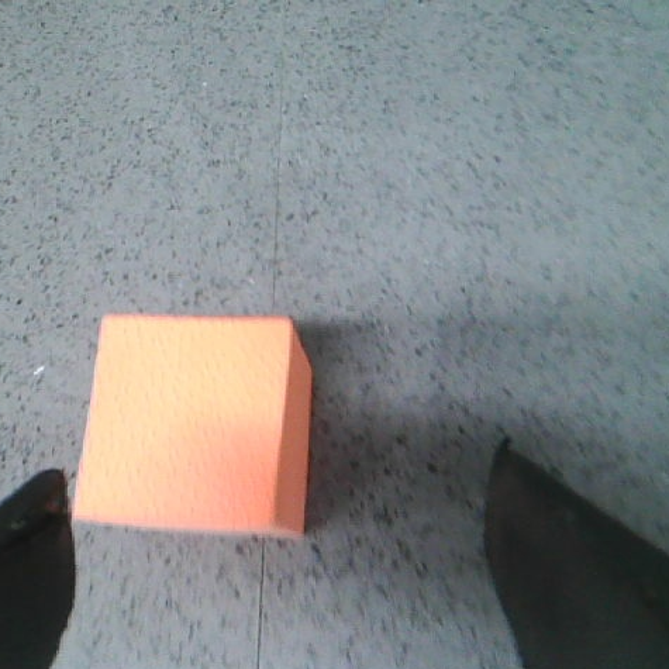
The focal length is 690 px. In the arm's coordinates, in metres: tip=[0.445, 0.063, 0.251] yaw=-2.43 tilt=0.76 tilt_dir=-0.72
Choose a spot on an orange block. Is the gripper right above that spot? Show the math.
Orange block: at (196, 442)
Going straight down, the gripper lands at: (336, 561)
Offset right in the image ≈ -0.035 m
Offset up in the image ≈ 0.030 m
Image right, in the arm's axes = (cos(yaw), sin(yaw)) = (cos(-2.43), sin(-2.43)) = (-0.757, -0.653)
Image up, in the arm's axes = (-sin(yaw), cos(yaw)) = (0.653, -0.757)
Move = offset right × image right + offset up × image up = -0.035 × (-0.757, -0.653) + 0.030 × (0.653, -0.757) = (0.046, 0.000) m
New position = tip + move = (0.445, 0.063) + (0.046, 0.000) = (0.491, 0.063) m
Length of the move = √(0.046² + 0.000²) = 0.046 m
Lined up (within 0.02 m)? 0.046 ≥ 0.02, so no
